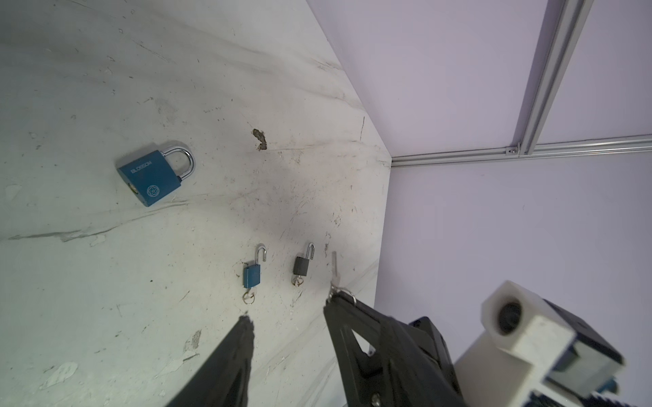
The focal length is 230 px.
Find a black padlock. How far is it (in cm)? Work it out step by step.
Pixel: (302, 262)
Opposite edges: (294, 284), (310, 243)
Size in pixels = √((310 − 294)² + (284 − 243)²) = 44 px
Actual size ≈ 7.5 cm
Depth = focal length × actual size / size in pixels = 230 × 7.5 / 44 = 39.2 cm
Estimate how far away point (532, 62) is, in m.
0.460
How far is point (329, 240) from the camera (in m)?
0.495
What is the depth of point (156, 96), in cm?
22.2
